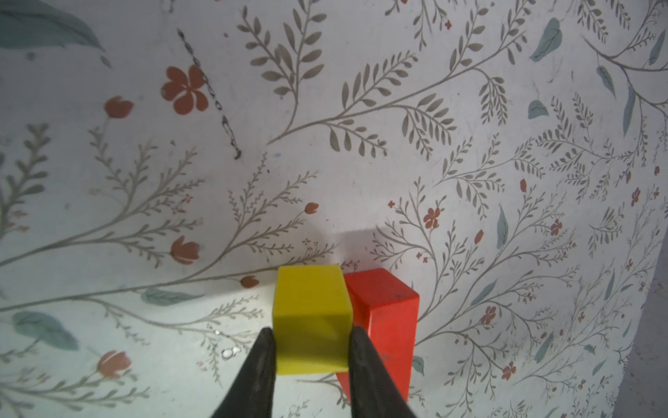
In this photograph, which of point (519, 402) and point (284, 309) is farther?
point (519, 402)

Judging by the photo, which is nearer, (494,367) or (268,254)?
(268,254)

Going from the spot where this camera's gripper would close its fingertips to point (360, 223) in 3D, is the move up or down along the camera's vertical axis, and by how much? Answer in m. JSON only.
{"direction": "up", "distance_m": 0.043}

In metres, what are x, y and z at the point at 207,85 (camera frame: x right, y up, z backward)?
(-0.042, 0.045, -0.092)

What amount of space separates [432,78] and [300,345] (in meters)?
0.14

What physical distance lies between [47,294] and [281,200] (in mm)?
93

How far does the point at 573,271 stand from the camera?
0.22 meters

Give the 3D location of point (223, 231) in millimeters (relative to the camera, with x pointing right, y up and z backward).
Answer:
(-40, -10, -104)

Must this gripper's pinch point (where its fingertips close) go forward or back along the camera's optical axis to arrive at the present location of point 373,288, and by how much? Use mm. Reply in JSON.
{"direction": "forward", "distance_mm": 23}

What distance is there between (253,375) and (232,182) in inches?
2.66

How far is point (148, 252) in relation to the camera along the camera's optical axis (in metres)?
0.10

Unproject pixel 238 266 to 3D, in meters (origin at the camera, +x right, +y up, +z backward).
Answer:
(-0.036, -0.026, -0.110)

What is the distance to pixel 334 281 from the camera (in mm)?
100

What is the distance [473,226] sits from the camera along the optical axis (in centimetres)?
16.0

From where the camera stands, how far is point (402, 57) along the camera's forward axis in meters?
0.12

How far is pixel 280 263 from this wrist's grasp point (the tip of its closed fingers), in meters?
0.04

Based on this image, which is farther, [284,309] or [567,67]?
[567,67]

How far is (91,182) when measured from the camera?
0.09 m

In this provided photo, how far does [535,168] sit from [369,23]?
159 mm

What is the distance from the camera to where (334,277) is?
102mm

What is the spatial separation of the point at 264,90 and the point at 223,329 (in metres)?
0.10

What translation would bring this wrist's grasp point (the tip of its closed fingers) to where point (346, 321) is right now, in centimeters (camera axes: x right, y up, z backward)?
(1.3, 1.1, 0.8)

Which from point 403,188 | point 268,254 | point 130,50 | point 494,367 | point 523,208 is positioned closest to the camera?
point 130,50

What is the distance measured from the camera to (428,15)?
0.12 metres

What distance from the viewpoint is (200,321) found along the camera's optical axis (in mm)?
108

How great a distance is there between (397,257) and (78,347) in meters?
0.15

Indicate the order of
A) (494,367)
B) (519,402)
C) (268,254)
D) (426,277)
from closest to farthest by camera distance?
(268,254)
(426,277)
(494,367)
(519,402)
